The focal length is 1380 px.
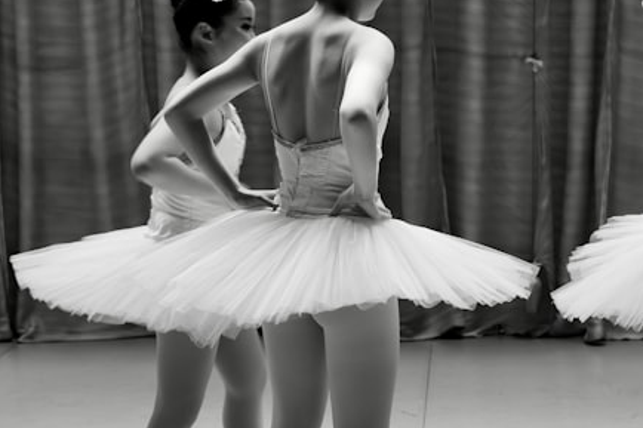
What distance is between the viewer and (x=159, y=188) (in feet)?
10.1

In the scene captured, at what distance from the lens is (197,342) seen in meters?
2.85

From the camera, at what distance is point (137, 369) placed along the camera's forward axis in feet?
17.3

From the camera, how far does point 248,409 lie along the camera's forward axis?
11.0ft

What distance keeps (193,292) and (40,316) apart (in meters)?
3.41

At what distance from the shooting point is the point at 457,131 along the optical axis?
5644 millimetres

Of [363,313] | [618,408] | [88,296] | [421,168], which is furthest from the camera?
[421,168]

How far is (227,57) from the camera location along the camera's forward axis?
3.15 m

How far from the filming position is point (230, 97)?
268 cm

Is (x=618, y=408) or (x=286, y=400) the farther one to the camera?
(x=618, y=408)

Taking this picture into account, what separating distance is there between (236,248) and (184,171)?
14.1 inches

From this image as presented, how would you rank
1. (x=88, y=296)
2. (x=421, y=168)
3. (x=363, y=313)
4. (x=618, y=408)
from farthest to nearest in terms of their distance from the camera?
(x=421, y=168) > (x=618, y=408) > (x=88, y=296) > (x=363, y=313)

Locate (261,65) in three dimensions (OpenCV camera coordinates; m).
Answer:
(-0.11, -0.28, 2.62)

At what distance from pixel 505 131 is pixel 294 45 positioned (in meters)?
3.18

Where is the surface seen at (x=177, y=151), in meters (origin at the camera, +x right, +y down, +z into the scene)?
(-0.31, -0.13, 2.96)

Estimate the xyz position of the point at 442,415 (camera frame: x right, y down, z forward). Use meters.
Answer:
(0.40, 0.66, 4.50)

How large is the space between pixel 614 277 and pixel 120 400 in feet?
7.79

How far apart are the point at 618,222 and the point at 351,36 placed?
1013mm

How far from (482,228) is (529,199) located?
230 millimetres

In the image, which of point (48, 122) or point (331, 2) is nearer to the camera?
point (331, 2)

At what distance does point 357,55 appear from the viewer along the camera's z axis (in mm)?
2491

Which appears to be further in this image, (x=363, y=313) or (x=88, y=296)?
(x=88, y=296)

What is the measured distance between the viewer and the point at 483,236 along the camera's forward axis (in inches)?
223
